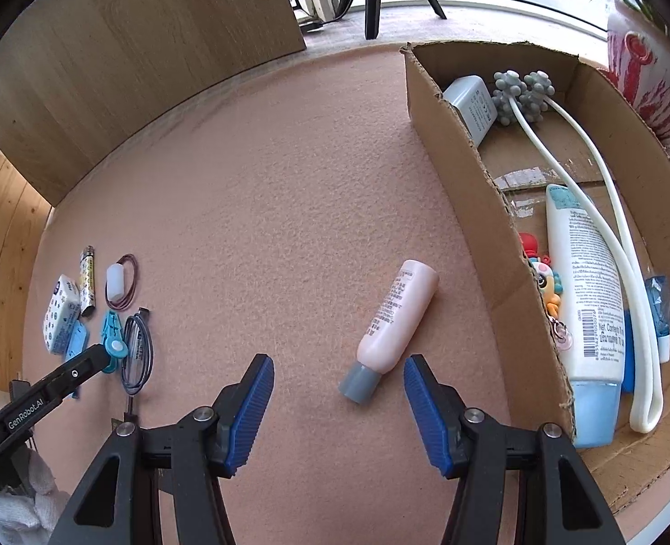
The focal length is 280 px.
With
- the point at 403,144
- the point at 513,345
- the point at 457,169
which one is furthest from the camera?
the point at 403,144

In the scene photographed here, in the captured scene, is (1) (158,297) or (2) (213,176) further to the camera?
(2) (213,176)

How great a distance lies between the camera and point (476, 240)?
4.92 inches

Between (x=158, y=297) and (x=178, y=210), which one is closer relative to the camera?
(x=158, y=297)

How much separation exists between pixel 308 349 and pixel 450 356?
0.075m

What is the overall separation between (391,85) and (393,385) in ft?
0.768

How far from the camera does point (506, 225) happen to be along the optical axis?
0.272 feet

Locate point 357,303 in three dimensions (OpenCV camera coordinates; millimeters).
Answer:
(12, 16, 147)

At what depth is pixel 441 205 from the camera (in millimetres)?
156

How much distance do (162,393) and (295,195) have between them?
0.543ft

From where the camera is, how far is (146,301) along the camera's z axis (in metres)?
0.182

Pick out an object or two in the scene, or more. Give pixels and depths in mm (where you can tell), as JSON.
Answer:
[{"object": "white lotion tube", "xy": [583, 299]}, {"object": "cardboard box", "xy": [477, 190], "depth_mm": 103}, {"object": "pink bottle", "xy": [393, 324], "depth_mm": 121}]

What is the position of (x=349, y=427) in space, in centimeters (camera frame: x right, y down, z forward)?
(0.7, 7.8, 12.7)

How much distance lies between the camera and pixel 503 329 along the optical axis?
0.109m

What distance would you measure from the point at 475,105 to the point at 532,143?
6.0 centimetres

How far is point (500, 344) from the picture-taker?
0.118 metres

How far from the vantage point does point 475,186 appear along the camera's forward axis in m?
0.103

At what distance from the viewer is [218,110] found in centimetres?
24.6
